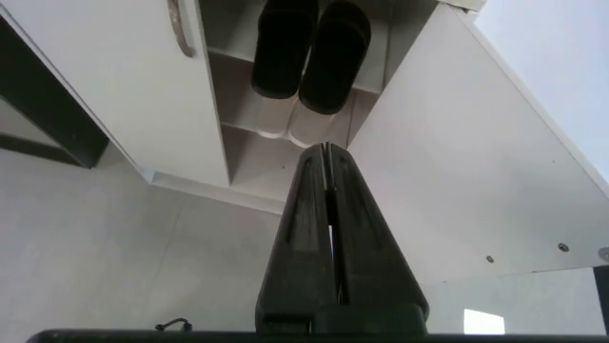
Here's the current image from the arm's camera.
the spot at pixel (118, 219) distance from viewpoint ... 106 cm
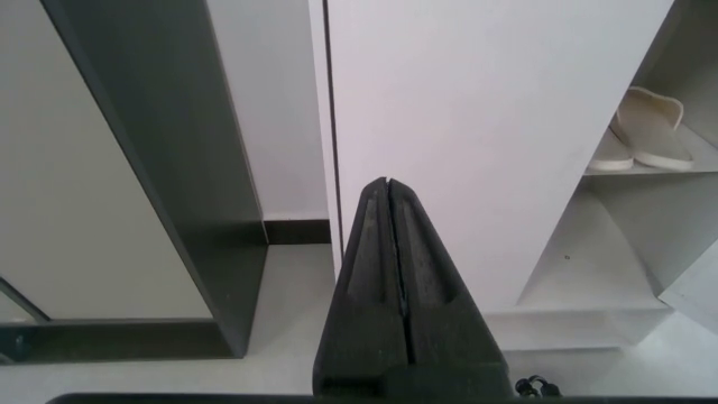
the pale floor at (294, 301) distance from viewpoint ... 80 cm
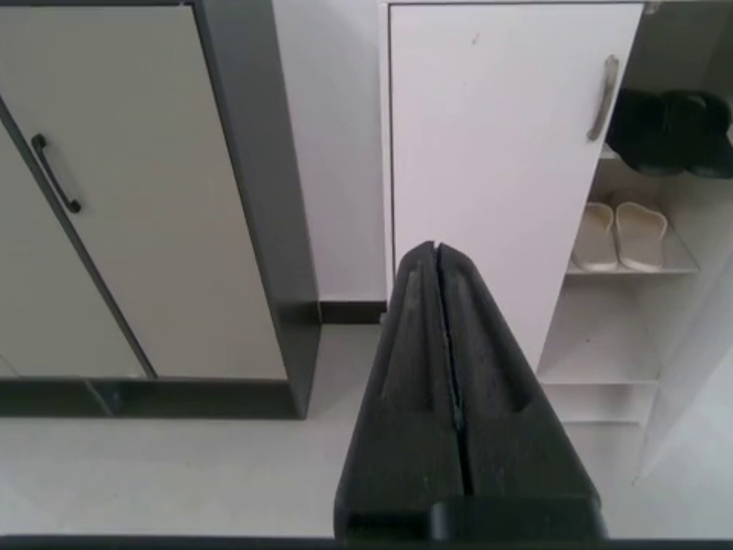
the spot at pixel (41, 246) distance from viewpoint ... 80 cm
